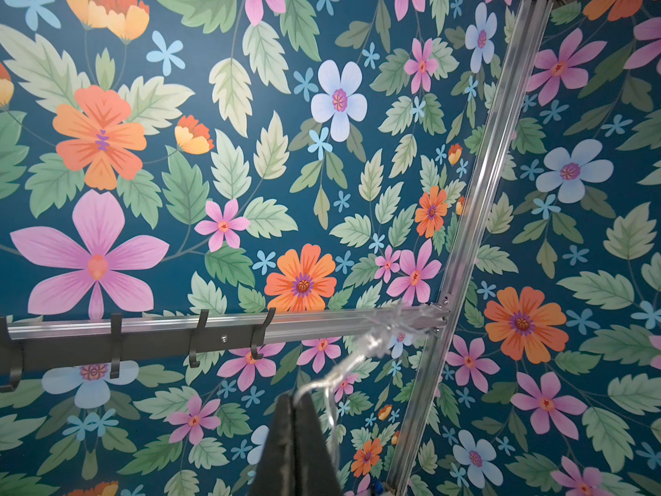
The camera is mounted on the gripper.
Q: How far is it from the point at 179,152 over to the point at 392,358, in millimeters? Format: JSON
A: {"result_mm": 512}
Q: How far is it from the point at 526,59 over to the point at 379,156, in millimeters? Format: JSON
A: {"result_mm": 324}
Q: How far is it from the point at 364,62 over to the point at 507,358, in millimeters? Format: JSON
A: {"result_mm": 519}
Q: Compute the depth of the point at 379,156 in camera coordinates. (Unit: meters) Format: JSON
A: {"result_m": 0.420}
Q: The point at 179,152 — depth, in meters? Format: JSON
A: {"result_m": 0.277}
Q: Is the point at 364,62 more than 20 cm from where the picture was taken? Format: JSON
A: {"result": true}
